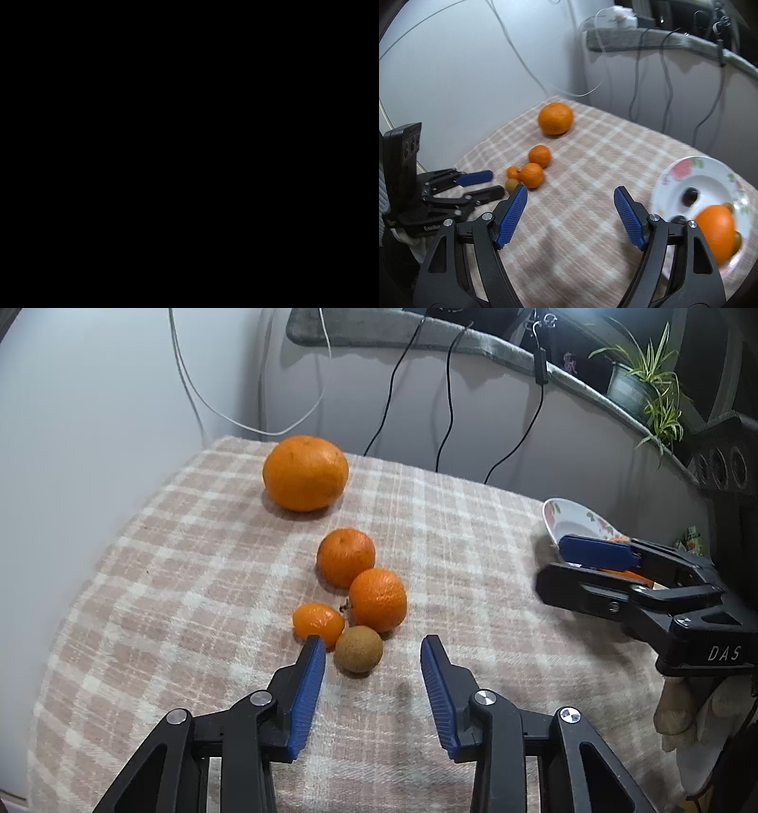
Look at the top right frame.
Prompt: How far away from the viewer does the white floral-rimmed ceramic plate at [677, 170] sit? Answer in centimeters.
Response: 15.2 centimeters

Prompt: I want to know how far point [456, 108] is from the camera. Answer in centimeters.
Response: 26.7 centimeters

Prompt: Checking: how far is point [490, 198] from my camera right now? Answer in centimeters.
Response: 14.9 centimeters

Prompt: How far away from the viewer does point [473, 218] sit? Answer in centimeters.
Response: 18.4 centimeters

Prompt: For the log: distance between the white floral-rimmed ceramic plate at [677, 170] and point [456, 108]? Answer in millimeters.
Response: 452 millimeters

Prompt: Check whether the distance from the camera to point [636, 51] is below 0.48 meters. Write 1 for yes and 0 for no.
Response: 1

